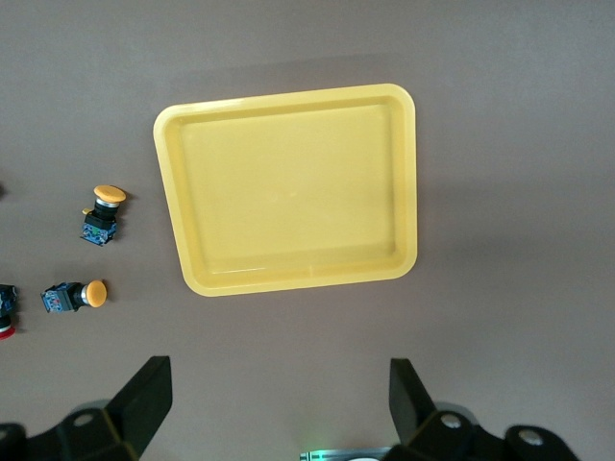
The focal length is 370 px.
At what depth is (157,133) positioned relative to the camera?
0.468m

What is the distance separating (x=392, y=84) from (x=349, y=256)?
243 millimetres

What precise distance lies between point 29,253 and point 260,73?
42.7 cm

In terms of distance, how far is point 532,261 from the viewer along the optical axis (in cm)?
56.0

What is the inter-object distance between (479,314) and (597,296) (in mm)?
187

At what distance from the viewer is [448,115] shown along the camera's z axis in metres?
0.496

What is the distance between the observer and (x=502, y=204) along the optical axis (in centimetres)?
53.3

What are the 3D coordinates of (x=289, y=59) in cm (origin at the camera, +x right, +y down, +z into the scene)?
(-2.6, -22.1, 47.2)

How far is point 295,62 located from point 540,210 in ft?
1.328

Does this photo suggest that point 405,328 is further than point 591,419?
No

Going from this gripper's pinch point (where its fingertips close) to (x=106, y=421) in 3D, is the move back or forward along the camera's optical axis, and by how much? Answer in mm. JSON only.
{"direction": "back", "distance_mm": 55}

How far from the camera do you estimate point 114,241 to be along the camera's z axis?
21.24 inches

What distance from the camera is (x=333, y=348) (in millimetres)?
598

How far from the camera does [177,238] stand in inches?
20.06

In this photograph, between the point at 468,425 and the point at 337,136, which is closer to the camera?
the point at 468,425

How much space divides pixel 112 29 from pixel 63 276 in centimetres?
35.5

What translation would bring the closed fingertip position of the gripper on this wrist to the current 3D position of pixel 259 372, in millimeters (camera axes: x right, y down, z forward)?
(-71, 171, 445)

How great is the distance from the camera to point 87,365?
0.599 m

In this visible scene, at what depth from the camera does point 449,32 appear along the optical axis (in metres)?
0.466

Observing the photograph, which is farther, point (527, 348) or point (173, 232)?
point (527, 348)

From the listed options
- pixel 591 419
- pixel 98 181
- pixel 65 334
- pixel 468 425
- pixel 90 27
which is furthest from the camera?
pixel 591 419

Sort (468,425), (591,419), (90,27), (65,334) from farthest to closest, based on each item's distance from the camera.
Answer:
(591,419) > (65,334) > (90,27) > (468,425)

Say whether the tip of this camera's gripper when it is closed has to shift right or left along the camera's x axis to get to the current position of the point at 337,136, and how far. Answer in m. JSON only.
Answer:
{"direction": "right", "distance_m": 0.048}

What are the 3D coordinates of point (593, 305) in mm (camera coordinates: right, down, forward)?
(450, 117, 584)

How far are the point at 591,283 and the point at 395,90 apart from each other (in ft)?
1.422

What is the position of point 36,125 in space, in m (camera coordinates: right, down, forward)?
(-0.363, -0.142, 0.489)

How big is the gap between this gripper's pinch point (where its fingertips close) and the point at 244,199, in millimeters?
384
